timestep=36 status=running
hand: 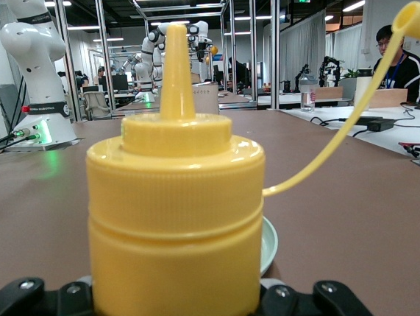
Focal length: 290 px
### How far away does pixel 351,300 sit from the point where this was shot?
97 mm

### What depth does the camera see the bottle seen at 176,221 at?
76 mm

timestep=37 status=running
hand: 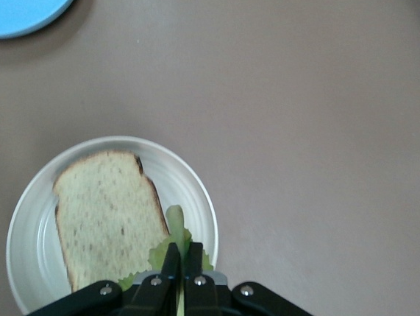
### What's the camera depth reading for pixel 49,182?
280 mm

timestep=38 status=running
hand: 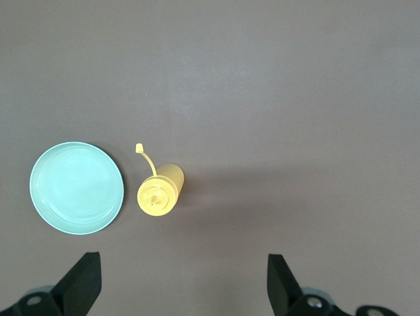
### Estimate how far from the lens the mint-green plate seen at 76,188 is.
602 mm

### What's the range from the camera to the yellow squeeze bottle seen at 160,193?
435 mm

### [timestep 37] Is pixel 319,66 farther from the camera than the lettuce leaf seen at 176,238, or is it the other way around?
pixel 319,66

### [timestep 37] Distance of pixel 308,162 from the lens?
322 mm

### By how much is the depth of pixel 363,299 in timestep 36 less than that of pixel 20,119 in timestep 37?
62 mm

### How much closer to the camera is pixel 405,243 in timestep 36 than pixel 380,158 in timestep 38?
280 mm

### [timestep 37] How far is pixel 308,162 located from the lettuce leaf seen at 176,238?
210 mm

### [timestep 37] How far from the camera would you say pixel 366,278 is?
299 mm

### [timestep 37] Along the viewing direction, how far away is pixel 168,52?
340 mm

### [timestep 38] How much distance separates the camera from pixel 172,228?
624 mm

